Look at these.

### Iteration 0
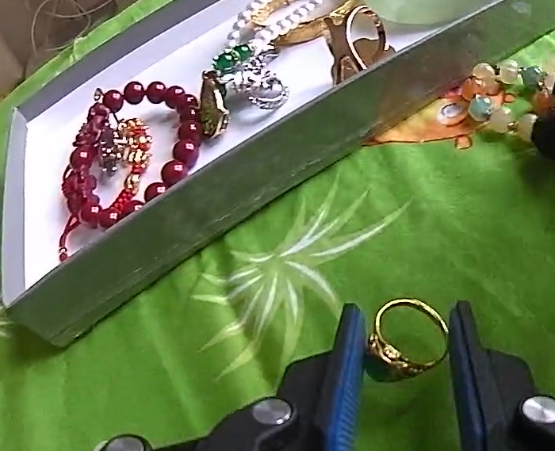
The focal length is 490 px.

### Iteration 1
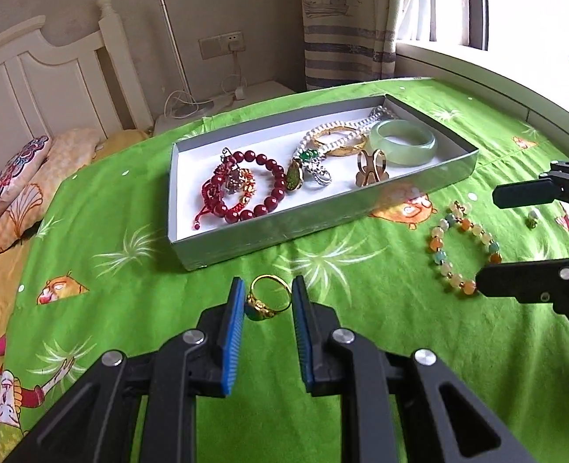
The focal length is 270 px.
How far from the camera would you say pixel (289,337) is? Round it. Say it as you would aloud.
six inches
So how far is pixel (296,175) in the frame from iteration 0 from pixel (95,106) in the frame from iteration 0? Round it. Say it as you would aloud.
five inches
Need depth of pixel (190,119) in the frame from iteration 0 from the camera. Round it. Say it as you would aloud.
nine inches
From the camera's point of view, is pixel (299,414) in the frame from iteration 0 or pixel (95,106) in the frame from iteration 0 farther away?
pixel (95,106) in the frame from iteration 0
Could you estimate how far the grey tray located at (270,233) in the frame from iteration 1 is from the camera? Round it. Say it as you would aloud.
eight inches
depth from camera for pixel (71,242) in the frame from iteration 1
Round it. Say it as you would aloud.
nine inches
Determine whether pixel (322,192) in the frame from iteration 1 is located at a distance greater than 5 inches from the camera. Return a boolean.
true
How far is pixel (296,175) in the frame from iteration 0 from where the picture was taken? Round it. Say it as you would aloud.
seven inches
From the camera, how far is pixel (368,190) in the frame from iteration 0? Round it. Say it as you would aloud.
seven inches
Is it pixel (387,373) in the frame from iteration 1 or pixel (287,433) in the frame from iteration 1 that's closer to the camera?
pixel (387,373) in the frame from iteration 1
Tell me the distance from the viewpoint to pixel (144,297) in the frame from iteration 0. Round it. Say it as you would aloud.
seven inches
